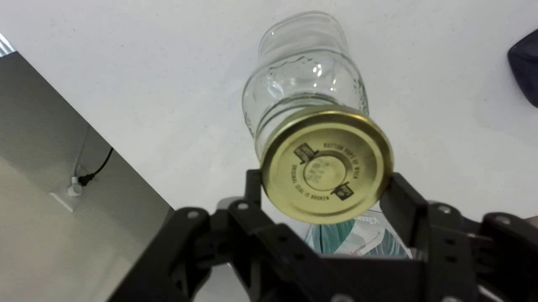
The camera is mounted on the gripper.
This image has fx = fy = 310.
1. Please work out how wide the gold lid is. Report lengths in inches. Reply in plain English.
For the gold lid, the width is 2.6in.
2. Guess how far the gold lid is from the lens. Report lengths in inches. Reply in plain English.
The gold lid lies at roughly 6.1in from the camera.
